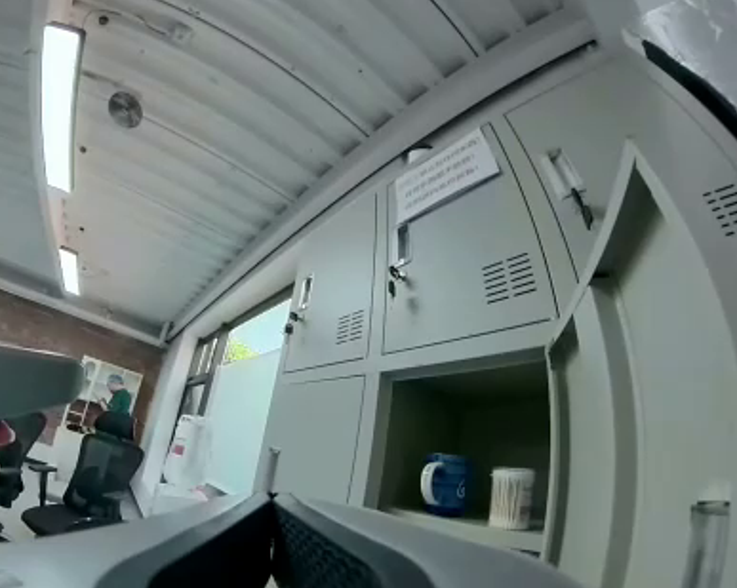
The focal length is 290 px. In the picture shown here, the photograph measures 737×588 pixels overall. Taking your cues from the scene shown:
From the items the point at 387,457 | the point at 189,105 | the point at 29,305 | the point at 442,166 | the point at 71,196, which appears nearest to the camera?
the point at 387,457

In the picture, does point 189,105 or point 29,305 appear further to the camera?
point 29,305

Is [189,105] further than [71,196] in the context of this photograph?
No

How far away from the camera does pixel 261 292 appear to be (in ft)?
8.289

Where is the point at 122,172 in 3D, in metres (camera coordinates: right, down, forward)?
(-1.695, -1.014, 1.586)

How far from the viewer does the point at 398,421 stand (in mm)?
441

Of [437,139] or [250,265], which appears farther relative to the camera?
[250,265]

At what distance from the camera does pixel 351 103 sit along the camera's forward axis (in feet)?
4.859

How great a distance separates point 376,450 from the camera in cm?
39.6

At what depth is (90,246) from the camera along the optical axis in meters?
2.161

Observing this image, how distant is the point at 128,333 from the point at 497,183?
4.662m

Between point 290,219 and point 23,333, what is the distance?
398.6cm

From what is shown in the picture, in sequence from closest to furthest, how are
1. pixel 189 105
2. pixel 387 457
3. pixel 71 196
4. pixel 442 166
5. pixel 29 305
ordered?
pixel 387 457
pixel 442 166
pixel 189 105
pixel 71 196
pixel 29 305

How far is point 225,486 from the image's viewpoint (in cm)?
178.0

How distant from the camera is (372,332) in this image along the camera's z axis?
510 millimetres

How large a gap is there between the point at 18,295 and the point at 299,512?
197.63 inches

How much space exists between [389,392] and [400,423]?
0.178ft

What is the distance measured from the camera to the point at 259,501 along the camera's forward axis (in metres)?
0.078

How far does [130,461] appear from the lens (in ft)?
4.029

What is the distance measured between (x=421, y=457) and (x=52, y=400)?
1.664 feet

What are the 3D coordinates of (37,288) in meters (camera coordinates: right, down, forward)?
(-4.276, -0.347, 2.227)

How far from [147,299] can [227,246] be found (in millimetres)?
1959

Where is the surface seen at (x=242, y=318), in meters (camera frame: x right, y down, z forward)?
(-1.358, 0.243, 2.928)
